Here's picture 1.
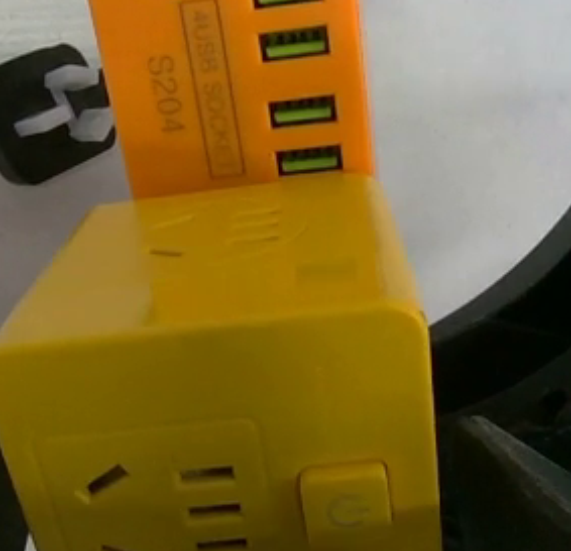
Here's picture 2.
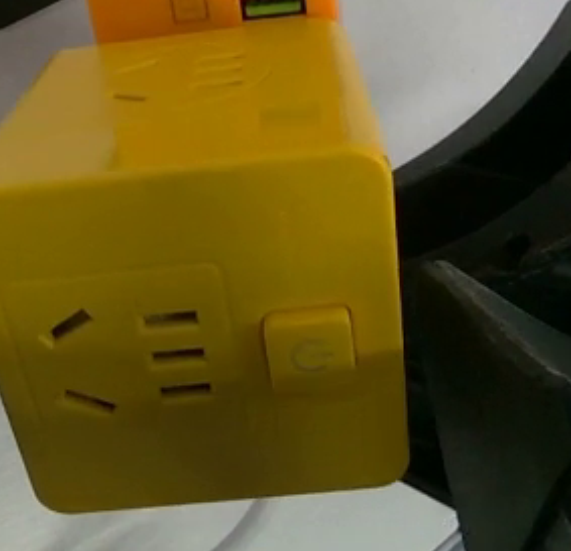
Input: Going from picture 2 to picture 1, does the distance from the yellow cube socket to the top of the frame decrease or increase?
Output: Increase.
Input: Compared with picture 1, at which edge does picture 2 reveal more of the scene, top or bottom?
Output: Bottom.
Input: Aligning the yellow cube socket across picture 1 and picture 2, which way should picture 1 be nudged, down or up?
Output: Up.
